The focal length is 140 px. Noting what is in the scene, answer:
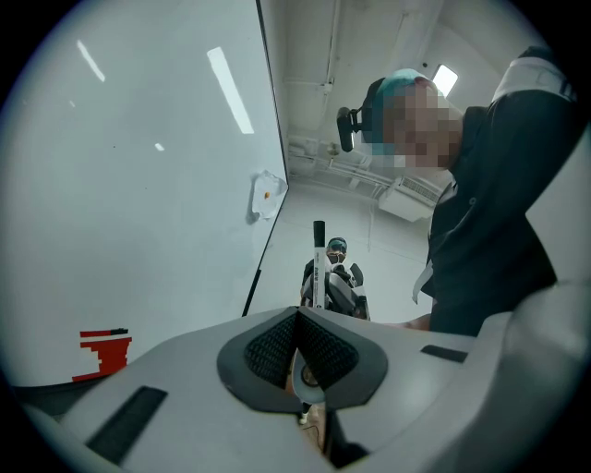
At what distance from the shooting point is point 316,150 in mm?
2003

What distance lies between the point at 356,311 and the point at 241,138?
51.4 centimetres

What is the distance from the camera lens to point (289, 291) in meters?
2.168

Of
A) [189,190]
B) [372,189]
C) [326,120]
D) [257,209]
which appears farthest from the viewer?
[372,189]

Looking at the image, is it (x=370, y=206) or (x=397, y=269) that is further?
(x=370, y=206)

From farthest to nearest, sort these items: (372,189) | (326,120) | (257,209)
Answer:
(372,189) → (326,120) → (257,209)

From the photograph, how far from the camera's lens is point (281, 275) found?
2244 millimetres

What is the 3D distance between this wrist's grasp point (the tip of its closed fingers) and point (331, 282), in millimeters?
93

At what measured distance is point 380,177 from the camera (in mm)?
2188

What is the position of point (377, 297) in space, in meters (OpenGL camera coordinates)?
(1.415, -1.044, -2.124)

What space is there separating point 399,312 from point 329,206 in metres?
2.426

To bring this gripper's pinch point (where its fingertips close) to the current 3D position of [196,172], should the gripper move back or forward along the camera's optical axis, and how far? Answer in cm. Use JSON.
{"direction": "forward", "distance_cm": 13.1}

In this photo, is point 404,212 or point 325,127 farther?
point 404,212

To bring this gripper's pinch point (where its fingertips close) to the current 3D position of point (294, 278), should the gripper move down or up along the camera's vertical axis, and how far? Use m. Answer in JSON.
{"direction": "down", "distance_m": 0.611}

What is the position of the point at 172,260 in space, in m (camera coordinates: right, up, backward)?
(-0.261, -0.046, -0.236)

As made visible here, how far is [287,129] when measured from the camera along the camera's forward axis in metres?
1.782

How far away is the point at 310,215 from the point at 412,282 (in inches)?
94.46

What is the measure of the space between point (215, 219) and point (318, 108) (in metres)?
1.971

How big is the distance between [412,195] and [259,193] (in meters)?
2.669

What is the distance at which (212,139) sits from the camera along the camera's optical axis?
0.249 meters

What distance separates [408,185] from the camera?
1.851m

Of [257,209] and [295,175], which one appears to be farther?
[295,175]

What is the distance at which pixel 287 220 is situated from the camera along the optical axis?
101.48 inches

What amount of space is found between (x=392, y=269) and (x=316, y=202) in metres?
1.960

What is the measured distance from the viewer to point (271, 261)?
2318 millimetres

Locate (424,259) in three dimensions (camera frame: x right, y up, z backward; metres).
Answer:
(2.719, -0.447, -2.328)

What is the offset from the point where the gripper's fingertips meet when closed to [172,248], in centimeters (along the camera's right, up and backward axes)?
(-26.3, 3.1, -12.2)
